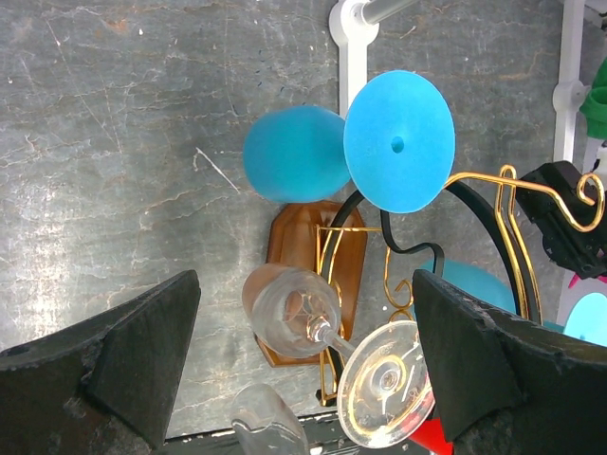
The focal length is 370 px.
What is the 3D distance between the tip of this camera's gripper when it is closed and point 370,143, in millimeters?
83

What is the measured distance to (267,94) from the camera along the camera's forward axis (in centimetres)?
42.7

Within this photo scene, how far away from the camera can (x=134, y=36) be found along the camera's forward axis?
0.359m

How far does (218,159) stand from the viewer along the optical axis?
41.0 cm

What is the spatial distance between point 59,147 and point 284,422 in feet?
1.071

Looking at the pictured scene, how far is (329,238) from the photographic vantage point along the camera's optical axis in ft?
1.468

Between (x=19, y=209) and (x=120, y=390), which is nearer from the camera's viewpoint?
(x=120, y=390)

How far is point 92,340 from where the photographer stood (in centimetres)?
7.9

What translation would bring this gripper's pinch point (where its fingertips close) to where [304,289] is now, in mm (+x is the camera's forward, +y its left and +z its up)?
(107, 1, -24)

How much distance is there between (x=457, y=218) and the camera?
0.591 metres

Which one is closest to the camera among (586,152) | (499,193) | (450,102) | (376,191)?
(376,191)

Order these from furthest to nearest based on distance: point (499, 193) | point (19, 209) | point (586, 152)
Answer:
1. point (586, 152)
2. point (19, 209)
3. point (499, 193)

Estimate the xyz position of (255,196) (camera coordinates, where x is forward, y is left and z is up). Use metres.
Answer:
(0.434, 0.063, 0.035)

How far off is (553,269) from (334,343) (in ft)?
2.249

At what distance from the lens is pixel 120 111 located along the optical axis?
0.362 m

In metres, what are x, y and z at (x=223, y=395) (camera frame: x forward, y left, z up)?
(0.445, 0.104, -0.204)

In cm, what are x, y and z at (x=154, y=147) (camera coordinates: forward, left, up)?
(37.9, 16.0, 8.2)

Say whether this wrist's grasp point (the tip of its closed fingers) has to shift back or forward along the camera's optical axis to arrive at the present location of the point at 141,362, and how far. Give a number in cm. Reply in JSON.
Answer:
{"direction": "back", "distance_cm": 5.2}

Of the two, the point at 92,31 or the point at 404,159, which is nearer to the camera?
the point at 404,159

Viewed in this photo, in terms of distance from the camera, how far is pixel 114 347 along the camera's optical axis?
0.274ft

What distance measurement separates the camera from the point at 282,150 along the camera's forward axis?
26.7 centimetres

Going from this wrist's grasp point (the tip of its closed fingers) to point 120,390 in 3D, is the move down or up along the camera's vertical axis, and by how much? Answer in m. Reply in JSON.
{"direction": "down", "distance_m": 0.019}

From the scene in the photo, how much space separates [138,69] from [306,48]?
0.192 metres

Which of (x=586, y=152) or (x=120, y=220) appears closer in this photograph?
(x=120, y=220)

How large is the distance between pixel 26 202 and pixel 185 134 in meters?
0.159

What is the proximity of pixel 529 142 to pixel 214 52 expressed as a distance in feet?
1.835

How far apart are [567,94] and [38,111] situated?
0.787m
